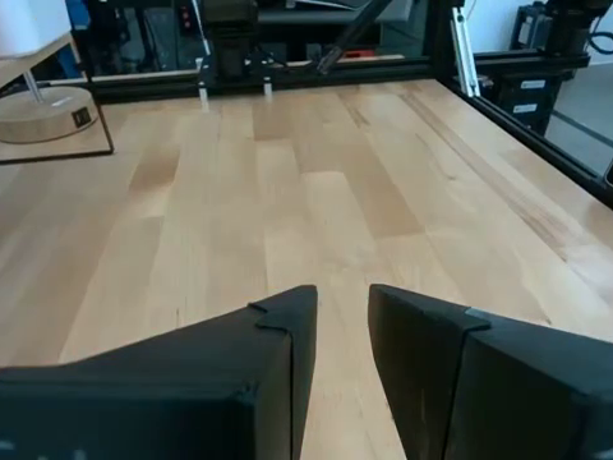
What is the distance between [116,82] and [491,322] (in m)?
0.830

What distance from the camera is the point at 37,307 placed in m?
0.318

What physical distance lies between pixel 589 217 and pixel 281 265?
0.981ft

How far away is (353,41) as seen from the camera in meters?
0.729

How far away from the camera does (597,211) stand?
403 mm

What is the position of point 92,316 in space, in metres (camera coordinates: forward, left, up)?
(0.309, 0.161, -0.065)

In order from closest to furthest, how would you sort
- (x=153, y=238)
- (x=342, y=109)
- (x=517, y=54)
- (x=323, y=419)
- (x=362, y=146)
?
(x=323, y=419)
(x=153, y=238)
(x=362, y=146)
(x=342, y=109)
(x=517, y=54)

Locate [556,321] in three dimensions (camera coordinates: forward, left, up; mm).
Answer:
(294, -179, -66)

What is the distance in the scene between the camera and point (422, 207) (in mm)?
424

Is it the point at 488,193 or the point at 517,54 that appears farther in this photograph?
the point at 517,54

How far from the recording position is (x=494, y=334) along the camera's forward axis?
0.198 feet

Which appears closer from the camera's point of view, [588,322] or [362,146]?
[588,322]

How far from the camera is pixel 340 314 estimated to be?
0.306 metres

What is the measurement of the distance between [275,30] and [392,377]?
108.4 centimetres

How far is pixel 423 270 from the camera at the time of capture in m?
0.345

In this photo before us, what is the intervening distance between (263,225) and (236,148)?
0.629 feet

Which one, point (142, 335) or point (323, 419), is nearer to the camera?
point (323, 419)

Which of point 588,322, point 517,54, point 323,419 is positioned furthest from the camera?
point 517,54

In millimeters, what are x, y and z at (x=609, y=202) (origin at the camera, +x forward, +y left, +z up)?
(411, -304, 27)

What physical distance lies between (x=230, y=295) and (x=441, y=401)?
10.64 inches

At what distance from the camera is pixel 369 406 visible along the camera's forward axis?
9.61 inches

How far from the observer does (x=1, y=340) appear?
0.290 m

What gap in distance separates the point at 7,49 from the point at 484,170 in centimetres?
48.9
